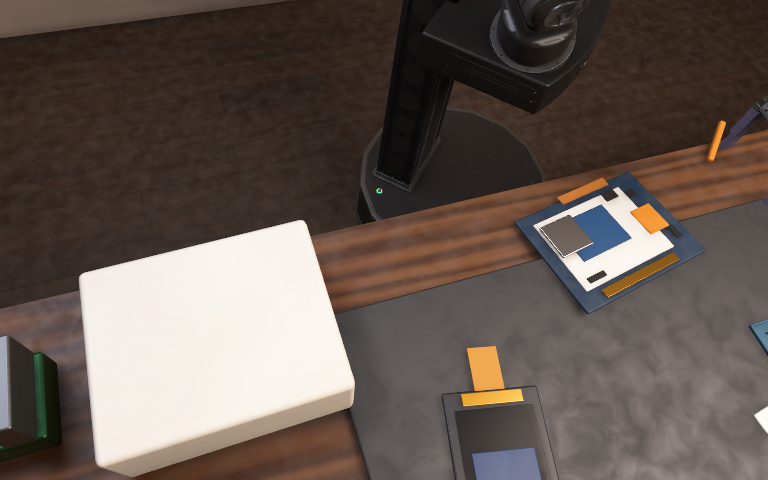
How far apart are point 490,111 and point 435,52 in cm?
119.0

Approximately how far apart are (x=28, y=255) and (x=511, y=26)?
1.579m

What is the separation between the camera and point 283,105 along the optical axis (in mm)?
2137

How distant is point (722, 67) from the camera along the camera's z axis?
250.3 centimetres

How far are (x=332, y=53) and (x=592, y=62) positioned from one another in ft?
3.662

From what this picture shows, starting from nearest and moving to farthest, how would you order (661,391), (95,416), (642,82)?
(95,416) → (661,391) → (642,82)

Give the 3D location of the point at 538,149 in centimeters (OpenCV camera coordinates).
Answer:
(59.2, -34.7, 216.2)

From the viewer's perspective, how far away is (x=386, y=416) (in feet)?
2.885

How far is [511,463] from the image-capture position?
85.2 cm

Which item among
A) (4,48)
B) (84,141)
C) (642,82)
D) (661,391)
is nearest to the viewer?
(661,391)

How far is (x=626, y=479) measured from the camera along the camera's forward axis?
870mm

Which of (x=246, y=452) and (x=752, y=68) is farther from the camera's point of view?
(x=752, y=68)

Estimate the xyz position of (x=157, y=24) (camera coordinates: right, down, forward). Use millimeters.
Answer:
(-913, -869, 2275)

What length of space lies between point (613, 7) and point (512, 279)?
215.0 centimetres

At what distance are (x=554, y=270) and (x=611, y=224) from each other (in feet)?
0.542

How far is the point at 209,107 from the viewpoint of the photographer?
2.096 metres

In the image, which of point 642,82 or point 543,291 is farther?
point 642,82

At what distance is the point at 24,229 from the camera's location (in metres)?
1.782

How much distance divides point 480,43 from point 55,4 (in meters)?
1.824

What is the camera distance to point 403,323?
3.140ft

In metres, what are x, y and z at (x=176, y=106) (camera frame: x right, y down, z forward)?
(-0.766, -0.493, 2.082)

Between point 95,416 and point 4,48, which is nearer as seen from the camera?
point 95,416

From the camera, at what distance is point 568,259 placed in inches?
40.85
